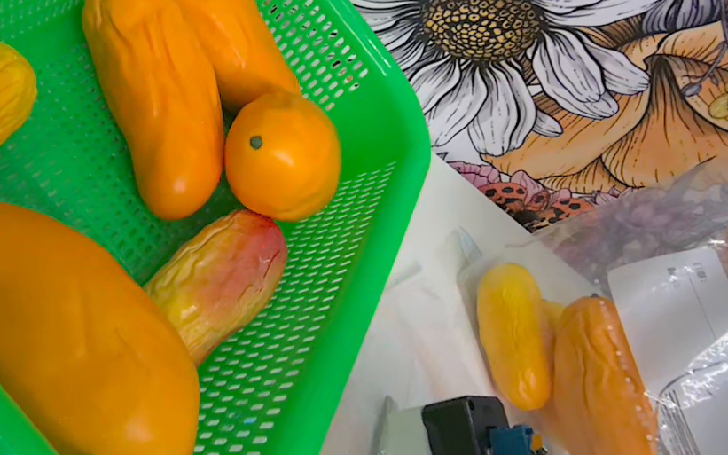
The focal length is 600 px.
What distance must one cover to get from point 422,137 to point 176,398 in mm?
267

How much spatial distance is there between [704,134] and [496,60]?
0.222m

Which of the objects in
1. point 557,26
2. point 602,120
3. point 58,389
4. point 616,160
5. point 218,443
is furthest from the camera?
point 616,160

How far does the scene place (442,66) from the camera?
23.74 inches

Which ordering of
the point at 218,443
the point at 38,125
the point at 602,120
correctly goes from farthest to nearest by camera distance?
the point at 602,120 > the point at 38,125 > the point at 218,443

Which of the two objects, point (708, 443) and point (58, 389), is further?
point (708, 443)

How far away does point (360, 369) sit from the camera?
1.495 feet

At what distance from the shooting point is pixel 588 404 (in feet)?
1.754

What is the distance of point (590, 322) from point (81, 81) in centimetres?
42.5

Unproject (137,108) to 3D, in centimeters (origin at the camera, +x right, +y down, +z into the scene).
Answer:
(-13.2, -6.5, 32.6)

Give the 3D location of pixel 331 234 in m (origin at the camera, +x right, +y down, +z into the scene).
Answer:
(-0.025, 0.003, 0.396)

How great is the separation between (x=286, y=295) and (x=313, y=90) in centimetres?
18.0

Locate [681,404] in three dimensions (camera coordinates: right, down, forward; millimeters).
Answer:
(216, 115, 506)

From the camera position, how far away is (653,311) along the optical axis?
0.516 metres

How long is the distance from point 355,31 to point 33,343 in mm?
318

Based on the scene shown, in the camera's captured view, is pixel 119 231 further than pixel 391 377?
No

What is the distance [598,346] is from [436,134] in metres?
0.255

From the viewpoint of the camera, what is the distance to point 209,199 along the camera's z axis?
0.353m

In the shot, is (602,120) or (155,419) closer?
(155,419)

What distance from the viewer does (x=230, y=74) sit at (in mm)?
394

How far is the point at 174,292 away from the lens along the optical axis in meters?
0.300

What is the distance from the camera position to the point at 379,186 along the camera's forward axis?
1.370 feet

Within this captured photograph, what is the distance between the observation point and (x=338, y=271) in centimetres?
35.2
